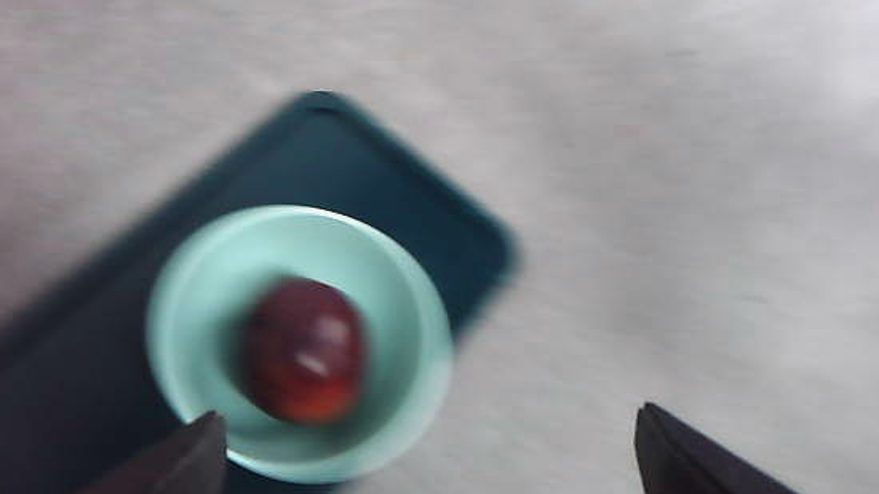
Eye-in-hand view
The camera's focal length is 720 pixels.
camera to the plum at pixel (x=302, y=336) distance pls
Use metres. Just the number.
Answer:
0.308
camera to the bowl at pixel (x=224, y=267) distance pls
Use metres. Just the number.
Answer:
0.338
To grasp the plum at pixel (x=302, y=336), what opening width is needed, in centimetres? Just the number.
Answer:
5.4
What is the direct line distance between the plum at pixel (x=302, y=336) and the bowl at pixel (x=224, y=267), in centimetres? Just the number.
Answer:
5.9
